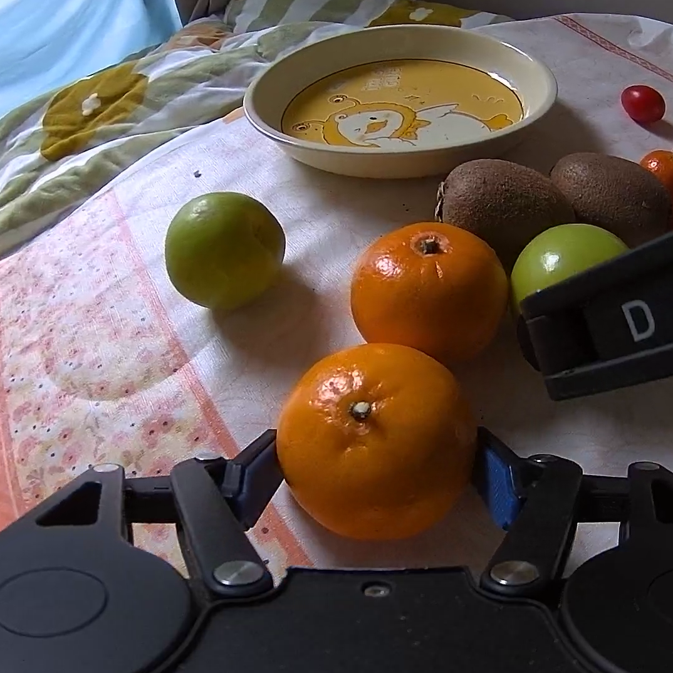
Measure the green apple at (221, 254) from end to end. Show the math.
True span ≈ 5.1 cm
Endpoints: (202, 305), (244, 194)
Apparent span = √((244 − 202)² + (305 − 194)²) = 119 px
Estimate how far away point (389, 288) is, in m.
0.160
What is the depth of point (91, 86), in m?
0.734
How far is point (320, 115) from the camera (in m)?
0.295
